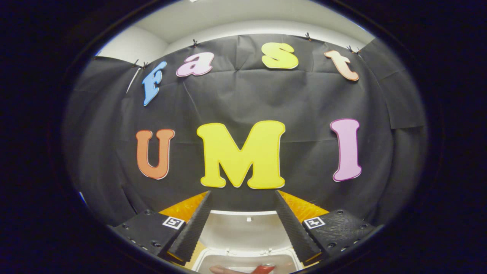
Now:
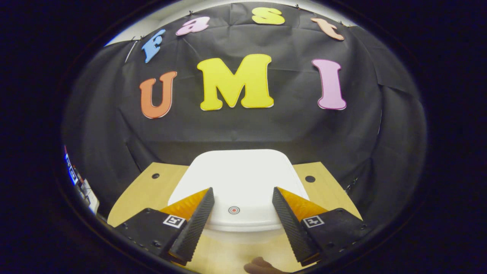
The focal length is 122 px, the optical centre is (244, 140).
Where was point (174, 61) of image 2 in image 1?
[172, 113]
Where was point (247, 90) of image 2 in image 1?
[255, 171]
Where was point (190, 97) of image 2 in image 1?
[189, 166]
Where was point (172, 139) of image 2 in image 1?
[170, 204]
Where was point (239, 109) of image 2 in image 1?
[245, 189]
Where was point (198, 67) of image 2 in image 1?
[198, 133]
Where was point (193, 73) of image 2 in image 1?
[192, 138]
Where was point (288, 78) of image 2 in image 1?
[303, 152]
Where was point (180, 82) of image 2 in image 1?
[178, 147]
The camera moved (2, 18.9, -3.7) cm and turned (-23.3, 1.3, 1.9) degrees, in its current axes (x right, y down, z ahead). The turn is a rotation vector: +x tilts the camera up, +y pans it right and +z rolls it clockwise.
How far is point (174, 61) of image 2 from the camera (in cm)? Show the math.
Match in image 1: (172, 113)
Lens distortion: too large to triangulate
Estimated depth: about 44.7 cm
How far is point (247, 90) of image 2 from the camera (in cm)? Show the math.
Match in image 1: (255, 171)
Lens distortion: too large to triangulate
Estimated depth: about 50.8 cm
